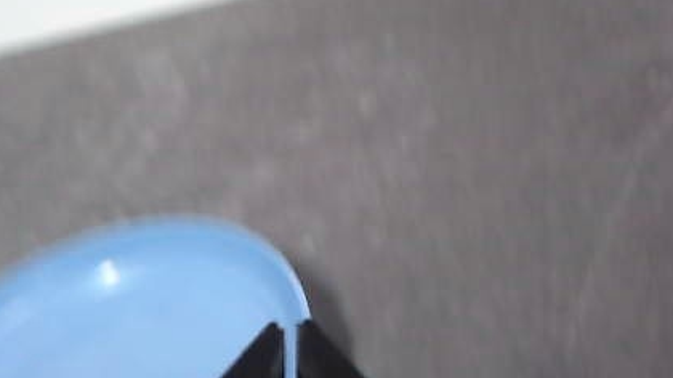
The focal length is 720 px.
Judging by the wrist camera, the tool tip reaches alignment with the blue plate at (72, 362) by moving down.
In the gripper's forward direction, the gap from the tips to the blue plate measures 177 mm.
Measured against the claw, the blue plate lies left.
